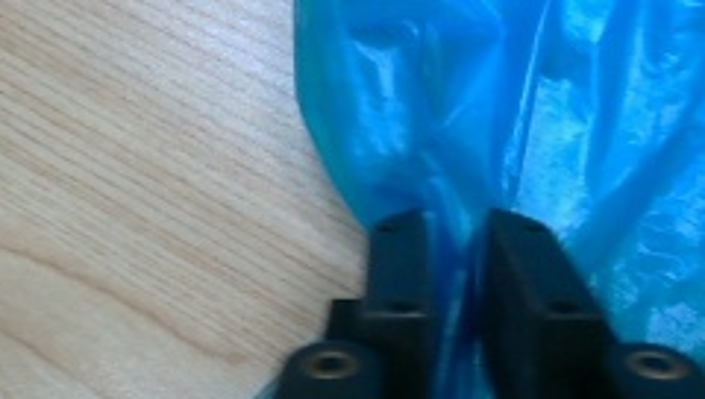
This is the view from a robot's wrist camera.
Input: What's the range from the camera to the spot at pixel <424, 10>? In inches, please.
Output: Estimated at 4.1 in.
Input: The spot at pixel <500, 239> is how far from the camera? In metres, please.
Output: I'd say 0.084 m.
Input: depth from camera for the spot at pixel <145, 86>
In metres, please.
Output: About 0.125 m.
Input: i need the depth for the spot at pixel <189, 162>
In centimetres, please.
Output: The depth is 12.0 cm.
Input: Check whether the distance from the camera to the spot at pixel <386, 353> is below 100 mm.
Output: Yes.
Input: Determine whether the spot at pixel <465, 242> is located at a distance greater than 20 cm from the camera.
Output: No.
